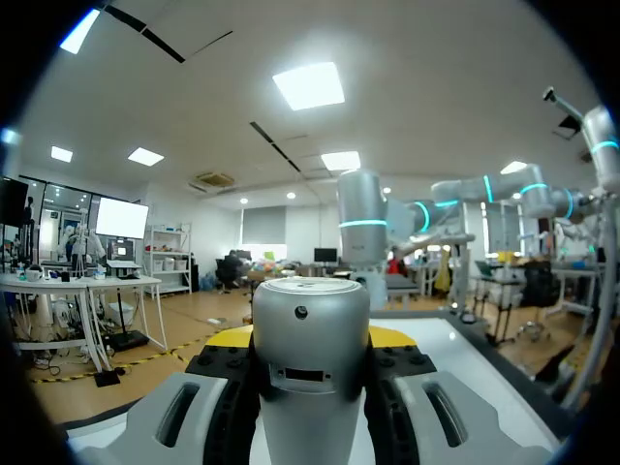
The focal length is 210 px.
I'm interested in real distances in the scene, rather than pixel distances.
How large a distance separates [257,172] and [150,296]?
3432 mm

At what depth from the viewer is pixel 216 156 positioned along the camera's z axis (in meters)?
2.98

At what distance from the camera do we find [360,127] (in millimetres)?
2372

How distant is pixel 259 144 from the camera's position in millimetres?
2783

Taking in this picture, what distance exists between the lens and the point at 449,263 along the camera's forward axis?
3.64 m

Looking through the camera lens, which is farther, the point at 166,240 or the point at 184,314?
the point at 166,240

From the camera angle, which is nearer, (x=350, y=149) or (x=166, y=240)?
(x=350, y=149)

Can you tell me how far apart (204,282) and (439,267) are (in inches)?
219.48

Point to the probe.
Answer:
[310, 368]

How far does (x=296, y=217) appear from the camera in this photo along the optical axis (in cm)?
528.3

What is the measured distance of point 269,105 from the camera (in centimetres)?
191.5

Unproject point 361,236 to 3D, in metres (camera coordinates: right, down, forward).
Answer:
(0.091, -0.005, 0.389)

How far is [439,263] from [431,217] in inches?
166.65

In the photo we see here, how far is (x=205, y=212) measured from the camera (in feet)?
16.11

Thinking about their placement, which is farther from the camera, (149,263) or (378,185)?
(149,263)

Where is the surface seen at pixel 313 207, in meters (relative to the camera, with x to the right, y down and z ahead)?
(-0.035, -0.813, 5.213)

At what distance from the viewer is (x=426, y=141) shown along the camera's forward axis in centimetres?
249.7

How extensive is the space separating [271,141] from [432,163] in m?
2.78
